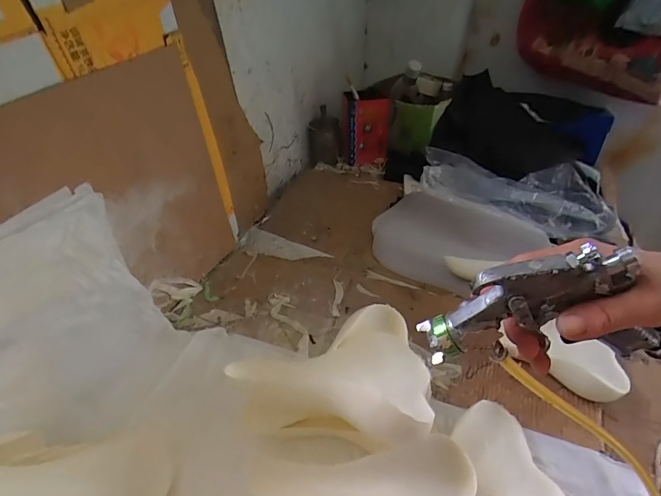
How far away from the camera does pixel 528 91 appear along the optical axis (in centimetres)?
118.3

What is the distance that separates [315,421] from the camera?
544mm

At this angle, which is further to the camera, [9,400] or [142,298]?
[142,298]

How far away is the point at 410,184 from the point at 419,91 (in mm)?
300

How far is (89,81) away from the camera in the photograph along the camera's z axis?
0.531 metres

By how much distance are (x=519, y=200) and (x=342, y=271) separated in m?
0.401

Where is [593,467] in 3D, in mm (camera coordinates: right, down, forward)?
(356, 298, 545)

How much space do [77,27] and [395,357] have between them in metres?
0.583

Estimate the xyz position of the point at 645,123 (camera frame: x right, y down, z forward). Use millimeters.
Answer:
(957, -378, 1223)

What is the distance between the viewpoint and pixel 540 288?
0.249 meters

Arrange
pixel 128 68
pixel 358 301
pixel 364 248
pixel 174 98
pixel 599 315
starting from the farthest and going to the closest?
pixel 364 248, pixel 358 301, pixel 174 98, pixel 128 68, pixel 599 315

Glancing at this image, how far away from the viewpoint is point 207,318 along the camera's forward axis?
2.458 feet

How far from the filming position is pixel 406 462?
1.561 feet

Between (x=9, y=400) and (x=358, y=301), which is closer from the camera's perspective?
(x=9, y=400)

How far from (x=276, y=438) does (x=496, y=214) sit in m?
0.630

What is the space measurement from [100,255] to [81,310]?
3.34 inches

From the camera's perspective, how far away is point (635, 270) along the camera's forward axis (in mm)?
240

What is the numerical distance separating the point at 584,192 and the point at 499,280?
786 millimetres

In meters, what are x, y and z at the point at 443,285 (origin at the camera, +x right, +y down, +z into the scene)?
(0.221, 0.073, 0.790)

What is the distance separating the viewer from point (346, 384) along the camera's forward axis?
17.86 inches

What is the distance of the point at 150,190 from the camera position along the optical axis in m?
0.658

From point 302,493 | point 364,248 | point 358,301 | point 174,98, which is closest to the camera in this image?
point 302,493

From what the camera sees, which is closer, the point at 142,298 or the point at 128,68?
the point at 128,68
